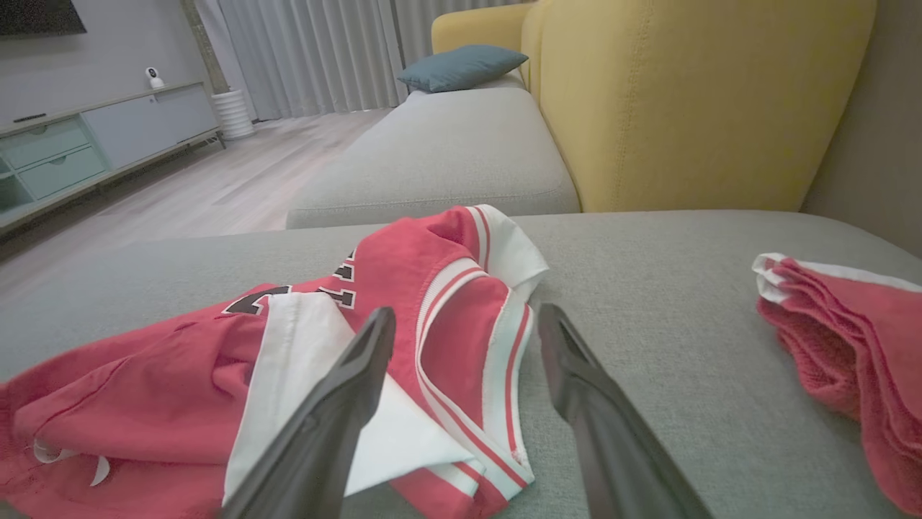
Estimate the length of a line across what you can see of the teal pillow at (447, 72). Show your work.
Physical span ≈ 52.2 cm
Endpoints: (407, 84), (518, 52)
Span in pixels = √((518 - 407)² + (84 - 52)²) = 116 px
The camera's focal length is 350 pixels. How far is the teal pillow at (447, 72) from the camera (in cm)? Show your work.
Distance = focal length × physical span / span in pixels = 350 × 52.2 / 116 = 157.5 cm
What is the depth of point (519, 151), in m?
0.723
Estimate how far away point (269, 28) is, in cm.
319.8
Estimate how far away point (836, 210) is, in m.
0.465
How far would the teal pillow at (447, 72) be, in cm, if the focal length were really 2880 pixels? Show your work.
Distance = focal length × physical span / span in pixels = 2880 × 52.2 / 116 = 1296.0 cm
